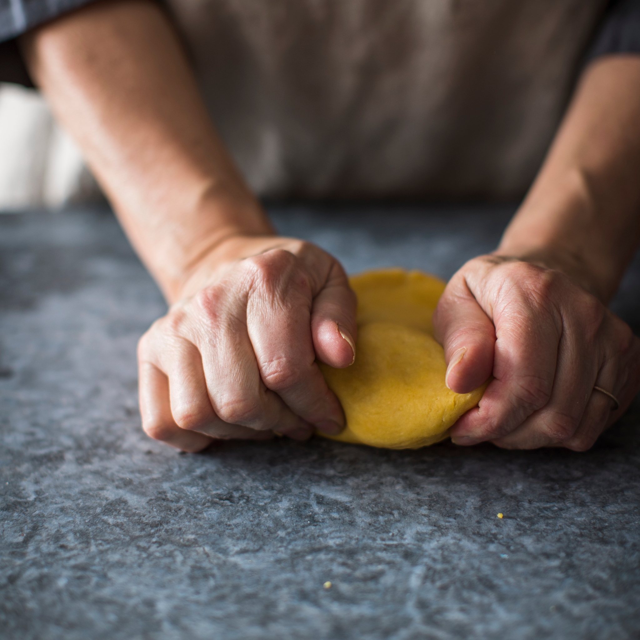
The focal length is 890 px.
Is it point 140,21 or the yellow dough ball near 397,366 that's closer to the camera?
the yellow dough ball near 397,366
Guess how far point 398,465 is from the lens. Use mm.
411mm
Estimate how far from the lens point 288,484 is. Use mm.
399mm
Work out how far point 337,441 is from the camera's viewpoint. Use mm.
430mm
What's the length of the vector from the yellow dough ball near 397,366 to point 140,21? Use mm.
283mm
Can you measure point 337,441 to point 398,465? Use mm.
34mm
